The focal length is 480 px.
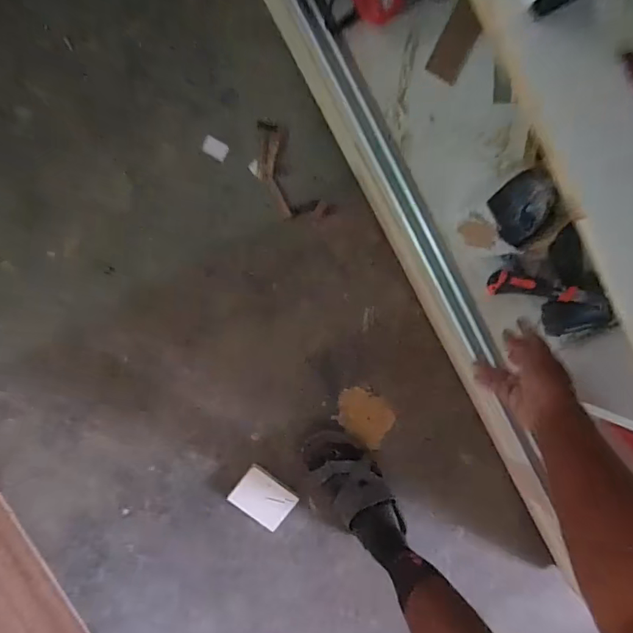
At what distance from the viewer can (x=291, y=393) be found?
2.940ft

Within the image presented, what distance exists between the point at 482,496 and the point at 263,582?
470mm

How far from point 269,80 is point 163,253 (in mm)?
368

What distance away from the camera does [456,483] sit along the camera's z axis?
0.975 metres

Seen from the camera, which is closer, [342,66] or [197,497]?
[342,66]

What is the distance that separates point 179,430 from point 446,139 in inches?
27.57

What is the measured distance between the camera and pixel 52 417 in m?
0.870

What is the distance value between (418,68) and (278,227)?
0.352 metres

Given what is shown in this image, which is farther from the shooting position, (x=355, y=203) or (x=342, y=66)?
(x=355, y=203)

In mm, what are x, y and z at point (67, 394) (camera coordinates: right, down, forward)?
(-459, 145, 878)

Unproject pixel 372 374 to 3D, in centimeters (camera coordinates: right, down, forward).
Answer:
(11.0, 11.3, 93.2)

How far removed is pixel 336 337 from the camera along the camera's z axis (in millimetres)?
891

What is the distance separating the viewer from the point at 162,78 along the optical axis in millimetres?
877

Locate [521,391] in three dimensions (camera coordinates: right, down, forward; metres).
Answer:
(0.243, 0.089, 0.563)

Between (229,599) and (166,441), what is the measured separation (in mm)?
345

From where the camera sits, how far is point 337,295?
2.883ft

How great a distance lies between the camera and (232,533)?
35.61 inches

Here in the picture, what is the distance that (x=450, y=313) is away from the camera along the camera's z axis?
80.6 centimetres

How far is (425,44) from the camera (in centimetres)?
77.1

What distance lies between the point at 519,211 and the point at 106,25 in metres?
0.799

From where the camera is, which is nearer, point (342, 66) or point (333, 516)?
point (342, 66)
